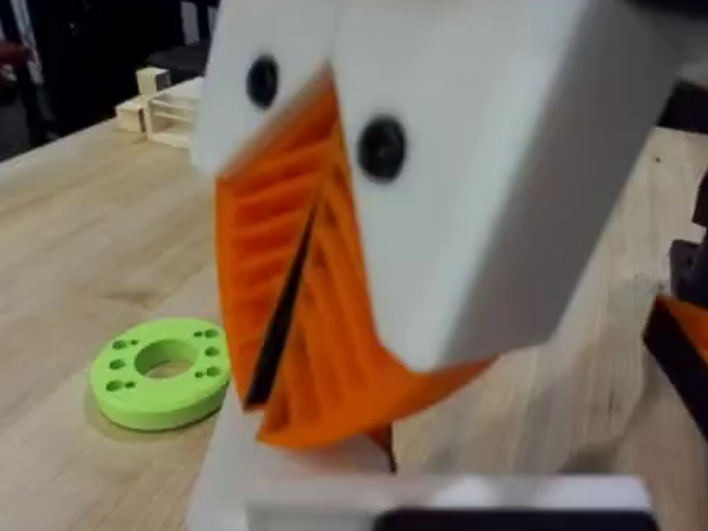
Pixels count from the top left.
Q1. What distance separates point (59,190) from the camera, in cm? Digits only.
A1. 60.7

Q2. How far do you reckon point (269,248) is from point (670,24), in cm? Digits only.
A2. 10.5

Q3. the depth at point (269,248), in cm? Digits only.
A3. 15.5

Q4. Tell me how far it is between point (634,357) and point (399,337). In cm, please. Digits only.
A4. 38.4

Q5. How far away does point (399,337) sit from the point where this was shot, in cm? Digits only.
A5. 9.9

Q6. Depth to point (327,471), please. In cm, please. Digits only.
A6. 13.9

